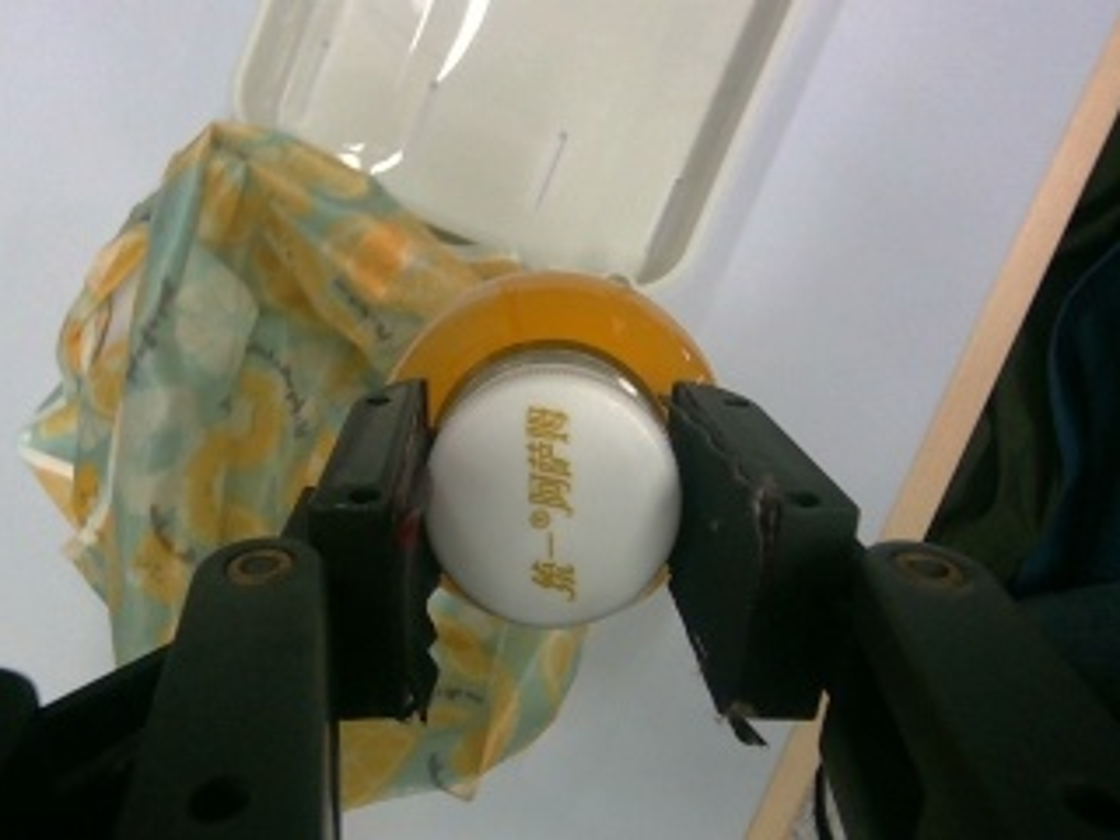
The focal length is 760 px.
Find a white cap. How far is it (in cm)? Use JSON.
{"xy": [554, 505], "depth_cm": 9.3}
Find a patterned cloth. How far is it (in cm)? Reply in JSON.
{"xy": [208, 288], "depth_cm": 26.4}
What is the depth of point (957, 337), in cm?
32.7
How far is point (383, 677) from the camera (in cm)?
8.0
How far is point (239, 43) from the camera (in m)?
0.357
